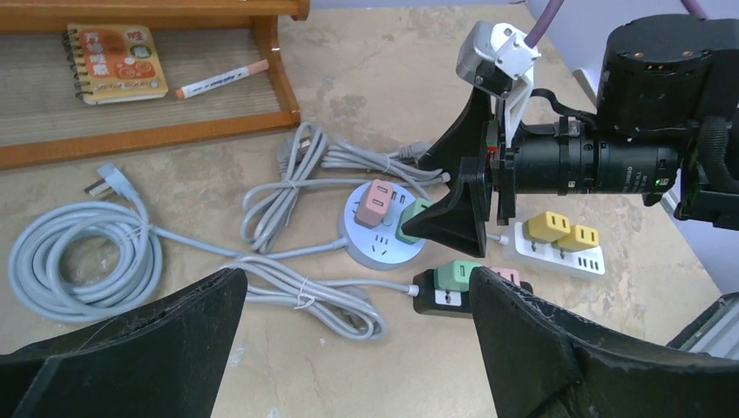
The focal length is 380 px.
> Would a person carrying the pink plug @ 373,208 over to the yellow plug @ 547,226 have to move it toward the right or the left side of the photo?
right
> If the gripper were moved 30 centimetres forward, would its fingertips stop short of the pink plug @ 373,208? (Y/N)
N.
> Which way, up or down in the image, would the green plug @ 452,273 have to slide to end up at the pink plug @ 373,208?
up
